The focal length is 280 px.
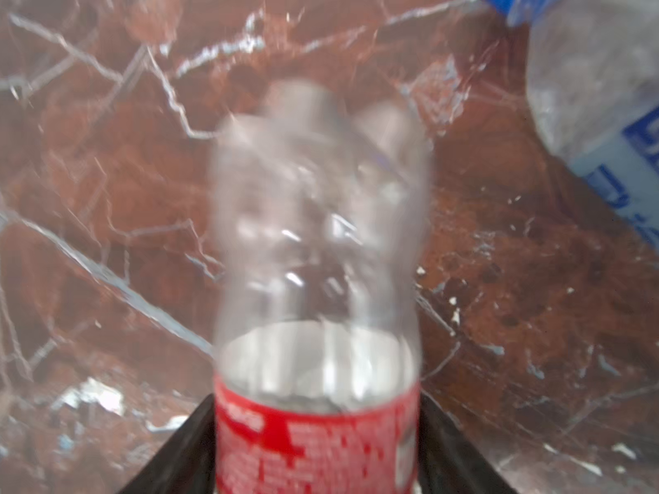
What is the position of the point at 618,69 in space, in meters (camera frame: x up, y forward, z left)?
(0.039, 0.070, -0.068)

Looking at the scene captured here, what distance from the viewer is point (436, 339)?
0.109 m

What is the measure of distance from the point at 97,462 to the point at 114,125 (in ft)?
0.590

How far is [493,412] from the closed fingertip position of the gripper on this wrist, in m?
0.066

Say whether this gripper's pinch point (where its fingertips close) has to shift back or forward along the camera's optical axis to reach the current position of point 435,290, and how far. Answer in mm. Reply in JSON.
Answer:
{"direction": "forward", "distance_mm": 17}

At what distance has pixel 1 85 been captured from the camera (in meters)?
0.196

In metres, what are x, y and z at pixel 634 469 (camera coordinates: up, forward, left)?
(-0.066, 0.092, -0.096)

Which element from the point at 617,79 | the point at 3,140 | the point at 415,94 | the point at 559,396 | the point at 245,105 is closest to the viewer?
the point at 617,79

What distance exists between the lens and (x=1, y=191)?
18.4cm

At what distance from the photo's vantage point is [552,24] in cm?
8.5

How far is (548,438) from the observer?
9.8 cm

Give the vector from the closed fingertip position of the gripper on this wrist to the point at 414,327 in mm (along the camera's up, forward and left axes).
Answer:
(22, 17, -39)

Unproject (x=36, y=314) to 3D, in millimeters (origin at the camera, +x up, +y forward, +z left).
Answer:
(-40, 164, 185)

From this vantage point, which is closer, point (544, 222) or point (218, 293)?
point (544, 222)

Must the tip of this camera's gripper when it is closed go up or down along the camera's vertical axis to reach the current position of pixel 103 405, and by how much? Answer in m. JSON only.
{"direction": "down", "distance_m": 0.030}

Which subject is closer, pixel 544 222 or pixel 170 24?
pixel 544 222

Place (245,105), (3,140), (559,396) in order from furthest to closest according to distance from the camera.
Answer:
(3,140) → (245,105) → (559,396)

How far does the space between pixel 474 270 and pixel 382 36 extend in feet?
0.340

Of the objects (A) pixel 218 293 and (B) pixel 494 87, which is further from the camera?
(A) pixel 218 293

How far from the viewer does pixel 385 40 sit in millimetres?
126

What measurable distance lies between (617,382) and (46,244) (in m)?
0.287

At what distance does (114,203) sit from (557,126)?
209 millimetres

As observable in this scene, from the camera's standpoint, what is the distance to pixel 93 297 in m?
0.154

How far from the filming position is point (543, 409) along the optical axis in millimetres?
99

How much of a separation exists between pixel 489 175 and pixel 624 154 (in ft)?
0.119

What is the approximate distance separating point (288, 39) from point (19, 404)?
0.838ft

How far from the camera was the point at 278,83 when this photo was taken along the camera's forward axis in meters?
0.138
